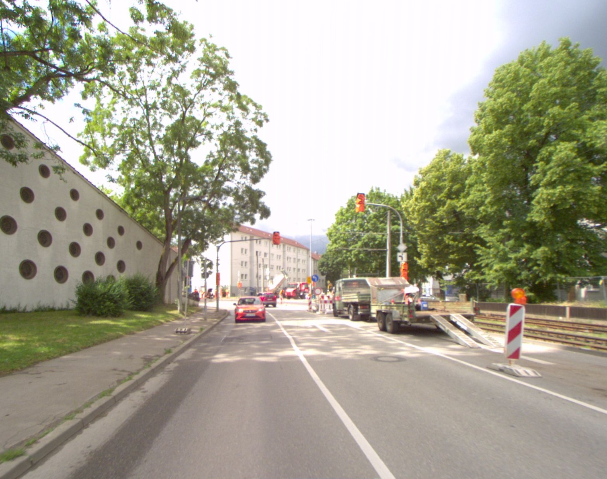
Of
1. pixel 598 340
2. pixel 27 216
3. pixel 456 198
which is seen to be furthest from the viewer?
pixel 456 198

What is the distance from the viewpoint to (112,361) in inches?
302

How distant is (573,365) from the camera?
327 inches

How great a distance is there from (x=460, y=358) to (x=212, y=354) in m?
6.36

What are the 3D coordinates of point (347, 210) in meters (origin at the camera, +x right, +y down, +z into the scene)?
(5.17, -3.35, 49.35)

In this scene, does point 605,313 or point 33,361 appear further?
point 605,313

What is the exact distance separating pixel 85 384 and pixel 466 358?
27.2ft

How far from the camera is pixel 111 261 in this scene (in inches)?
888

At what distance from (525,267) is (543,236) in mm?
2194

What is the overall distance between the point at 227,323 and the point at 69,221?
1063 centimetres

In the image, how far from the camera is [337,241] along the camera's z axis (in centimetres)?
5070

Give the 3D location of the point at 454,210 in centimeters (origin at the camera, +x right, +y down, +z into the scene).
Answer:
(1221, -214, 3340)

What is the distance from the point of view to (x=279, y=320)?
20.7 meters

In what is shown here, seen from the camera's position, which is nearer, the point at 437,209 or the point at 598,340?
the point at 598,340

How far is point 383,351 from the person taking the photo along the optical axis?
32.8ft

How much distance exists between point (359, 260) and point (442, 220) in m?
13.3

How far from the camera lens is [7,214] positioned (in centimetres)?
1586

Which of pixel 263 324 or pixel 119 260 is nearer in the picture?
pixel 263 324

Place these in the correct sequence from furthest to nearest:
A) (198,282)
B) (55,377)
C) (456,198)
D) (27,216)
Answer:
(198,282)
(456,198)
(27,216)
(55,377)

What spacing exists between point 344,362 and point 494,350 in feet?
14.3

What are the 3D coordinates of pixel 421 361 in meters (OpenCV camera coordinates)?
(2.70, 2.88, 8.68)

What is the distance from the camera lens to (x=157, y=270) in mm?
27482

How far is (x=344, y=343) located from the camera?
1162cm
